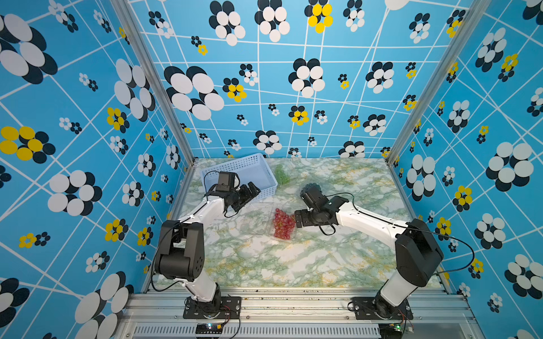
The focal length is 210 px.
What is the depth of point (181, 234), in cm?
50.7
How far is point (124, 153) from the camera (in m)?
0.739
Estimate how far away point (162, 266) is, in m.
0.466
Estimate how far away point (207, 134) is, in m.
1.136
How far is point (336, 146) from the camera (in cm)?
120.2
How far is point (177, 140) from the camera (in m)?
1.117
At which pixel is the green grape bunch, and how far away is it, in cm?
(281, 176), 112.6 cm
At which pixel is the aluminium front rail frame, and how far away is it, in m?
(265, 314), 0.742 m
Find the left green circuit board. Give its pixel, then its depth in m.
(201, 328), 0.731 m
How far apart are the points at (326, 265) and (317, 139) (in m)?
0.654
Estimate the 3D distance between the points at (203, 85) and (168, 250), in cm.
73.8
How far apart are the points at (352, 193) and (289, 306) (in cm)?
61.2
